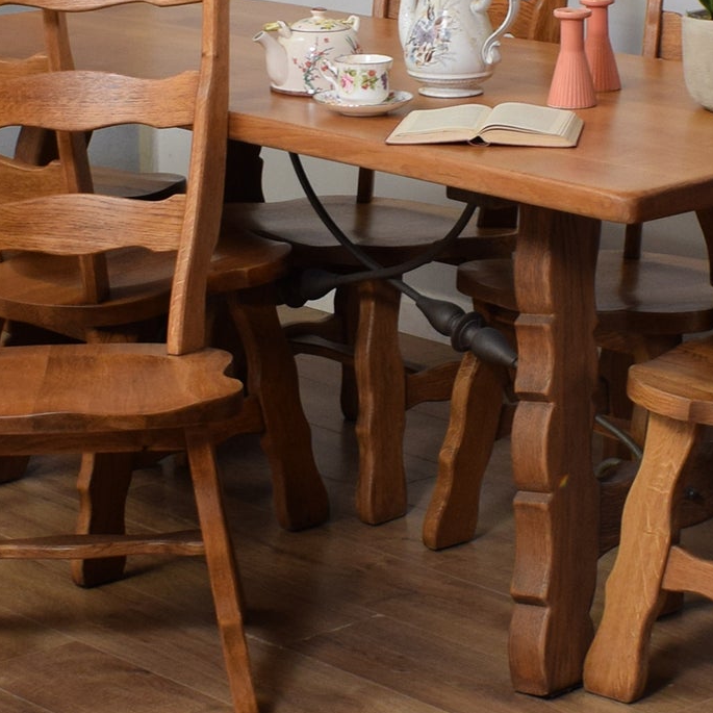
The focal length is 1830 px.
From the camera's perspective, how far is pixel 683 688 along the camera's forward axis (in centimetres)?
245

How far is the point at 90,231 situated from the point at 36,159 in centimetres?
94

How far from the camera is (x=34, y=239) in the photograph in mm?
2310

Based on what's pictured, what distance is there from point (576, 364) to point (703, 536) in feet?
2.46

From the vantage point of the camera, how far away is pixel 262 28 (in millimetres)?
3062

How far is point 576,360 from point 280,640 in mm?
608

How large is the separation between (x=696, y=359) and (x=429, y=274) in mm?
1686

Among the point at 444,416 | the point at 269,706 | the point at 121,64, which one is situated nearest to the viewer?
the point at 269,706

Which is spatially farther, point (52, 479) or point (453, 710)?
point (52, 479)

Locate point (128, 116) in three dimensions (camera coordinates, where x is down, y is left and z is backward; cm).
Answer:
(-30, 28, -226)

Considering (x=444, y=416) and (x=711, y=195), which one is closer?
(x=711, y=195)

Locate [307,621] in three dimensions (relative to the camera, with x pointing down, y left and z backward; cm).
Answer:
(38, 7, -265)

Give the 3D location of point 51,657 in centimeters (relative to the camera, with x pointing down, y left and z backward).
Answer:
(41, 41, -255)

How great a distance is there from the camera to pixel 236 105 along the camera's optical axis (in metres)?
2.52

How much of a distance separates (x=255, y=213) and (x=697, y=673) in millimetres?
1146

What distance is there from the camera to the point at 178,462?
332cm

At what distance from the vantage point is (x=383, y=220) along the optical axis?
3.18m

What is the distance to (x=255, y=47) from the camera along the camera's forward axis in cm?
297

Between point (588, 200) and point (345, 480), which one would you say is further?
point (345, 480)

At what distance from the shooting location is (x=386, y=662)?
252cm

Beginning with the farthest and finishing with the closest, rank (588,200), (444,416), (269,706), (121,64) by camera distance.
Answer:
(444,416) → (121,64) → (269,706) → (588,200)

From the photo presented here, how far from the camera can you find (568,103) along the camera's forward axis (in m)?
2.48

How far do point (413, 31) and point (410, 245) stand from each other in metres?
0.52
